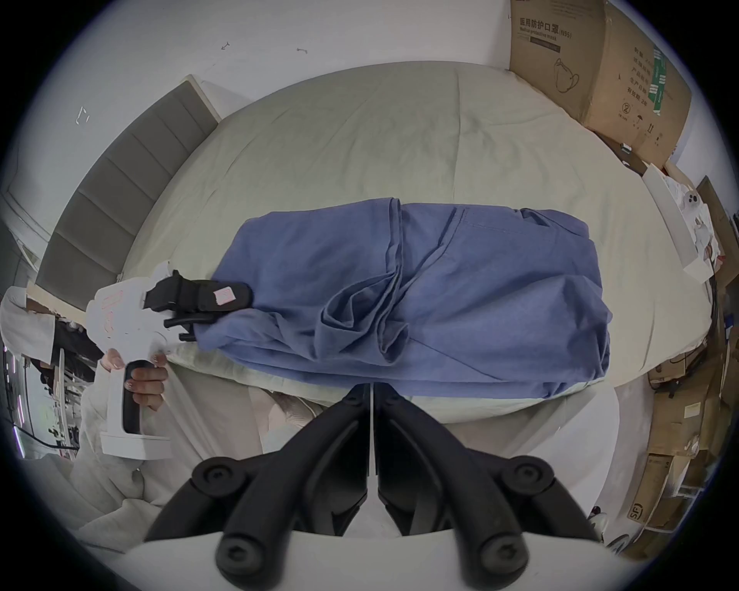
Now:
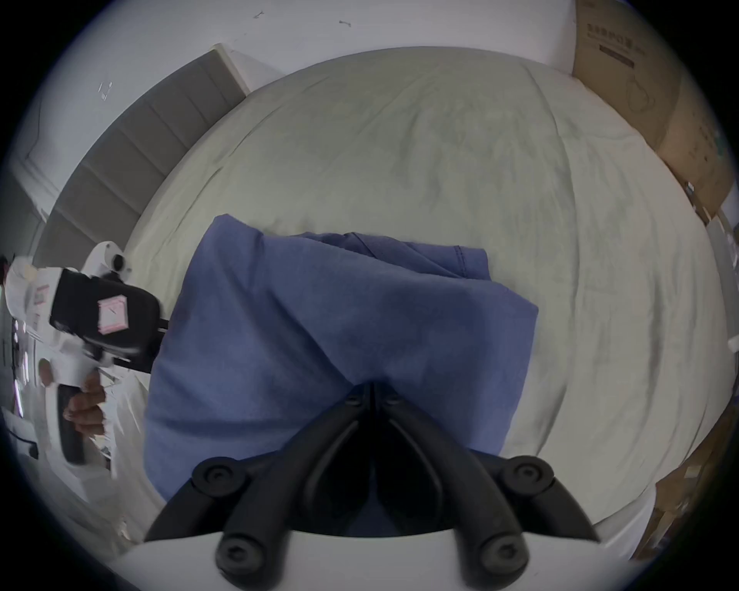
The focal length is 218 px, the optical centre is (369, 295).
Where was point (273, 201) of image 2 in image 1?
[265, 208]
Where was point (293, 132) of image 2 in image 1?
[270, 160]
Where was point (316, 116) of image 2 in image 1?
[286, 145]
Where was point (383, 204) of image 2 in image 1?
[332, 202]
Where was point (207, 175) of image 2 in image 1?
[205, 195]
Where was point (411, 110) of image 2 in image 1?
[351, 137]
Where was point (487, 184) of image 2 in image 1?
[392, 180]
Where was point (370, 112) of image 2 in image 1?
[324, 141]
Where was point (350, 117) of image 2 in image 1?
[310, 146]
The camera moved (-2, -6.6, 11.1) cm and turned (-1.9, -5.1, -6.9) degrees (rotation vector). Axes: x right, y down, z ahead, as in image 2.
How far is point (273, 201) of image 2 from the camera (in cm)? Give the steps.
Match in image 1: (265, 208)
Lens distortion: too large to triangulate
Depth by eye ≈ 18.9 cm
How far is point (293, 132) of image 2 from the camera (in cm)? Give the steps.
Match in image 1: (270, 160)
Lens distortion: too large to triangulate
Depth by eye ≈ 24.1 cm
